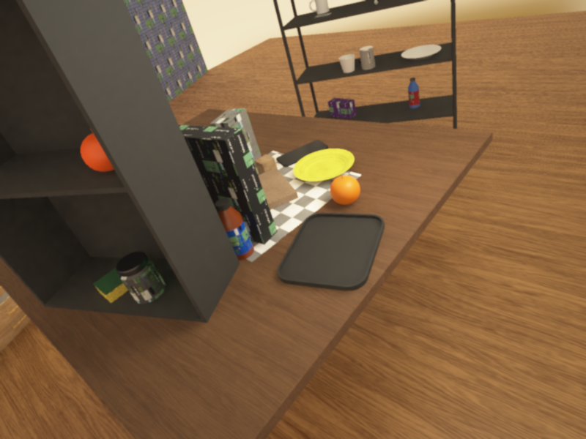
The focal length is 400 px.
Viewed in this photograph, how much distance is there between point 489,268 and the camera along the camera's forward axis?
1.71 metres

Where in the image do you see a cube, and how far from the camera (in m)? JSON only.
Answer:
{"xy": [265, 164], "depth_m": 1.185}

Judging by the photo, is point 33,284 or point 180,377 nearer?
point 180,377

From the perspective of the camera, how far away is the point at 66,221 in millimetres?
1004

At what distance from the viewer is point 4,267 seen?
3.820 feet

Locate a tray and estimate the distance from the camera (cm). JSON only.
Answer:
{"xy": [332, 251], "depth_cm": 85.9}

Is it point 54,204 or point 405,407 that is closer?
point 54,204

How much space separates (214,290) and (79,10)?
522 mm

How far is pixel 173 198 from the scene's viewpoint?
69.8 cm

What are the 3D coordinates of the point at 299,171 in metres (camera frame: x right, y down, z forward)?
(0.020, -0.137, 1.150)

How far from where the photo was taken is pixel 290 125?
4.852 ft

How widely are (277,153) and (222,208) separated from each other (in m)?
0.52

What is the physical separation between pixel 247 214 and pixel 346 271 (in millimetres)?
258

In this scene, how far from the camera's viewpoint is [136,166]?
0.62 metres

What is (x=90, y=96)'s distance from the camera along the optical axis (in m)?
0.54

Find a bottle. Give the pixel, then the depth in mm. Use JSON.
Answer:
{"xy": [235, 229], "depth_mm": 868}

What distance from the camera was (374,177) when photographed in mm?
1056

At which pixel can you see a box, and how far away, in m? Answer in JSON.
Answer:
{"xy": [231, 175], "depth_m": 0.844}

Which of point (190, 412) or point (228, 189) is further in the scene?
point (228, 189)

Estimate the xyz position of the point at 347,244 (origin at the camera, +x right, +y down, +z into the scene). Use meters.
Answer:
(0.118, 0.053, 0.866)

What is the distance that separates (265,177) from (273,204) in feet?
0.47
